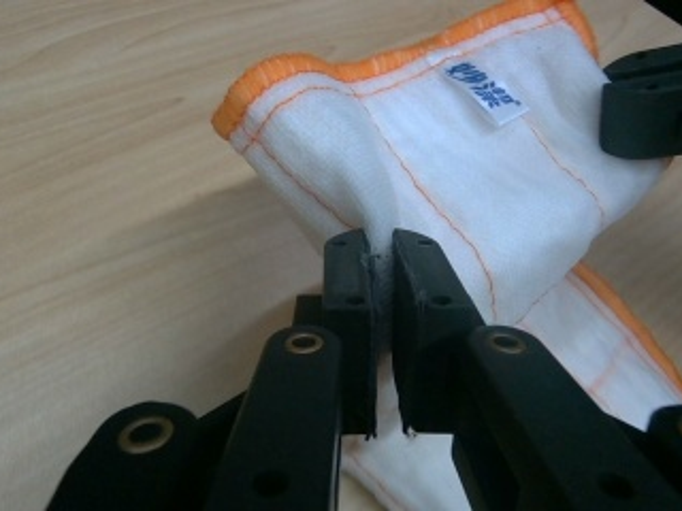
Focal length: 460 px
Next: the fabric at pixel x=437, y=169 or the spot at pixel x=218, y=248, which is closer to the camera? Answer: fabric at pixel x=437, y=169
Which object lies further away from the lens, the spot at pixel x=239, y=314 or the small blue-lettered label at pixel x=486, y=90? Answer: spot at pixel x=239, y=314
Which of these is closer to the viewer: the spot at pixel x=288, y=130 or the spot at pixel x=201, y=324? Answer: spot at pixel x=288, y=130
